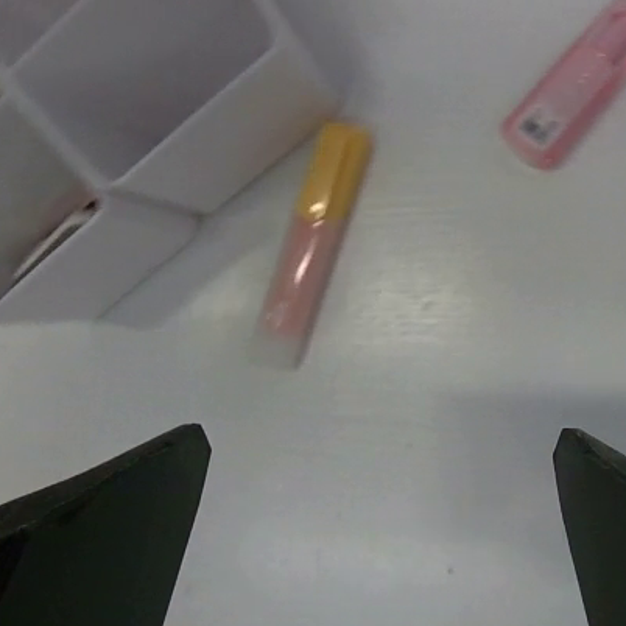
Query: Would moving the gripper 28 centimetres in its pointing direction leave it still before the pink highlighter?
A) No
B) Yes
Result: A) No
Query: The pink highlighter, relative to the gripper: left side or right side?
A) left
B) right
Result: B) right
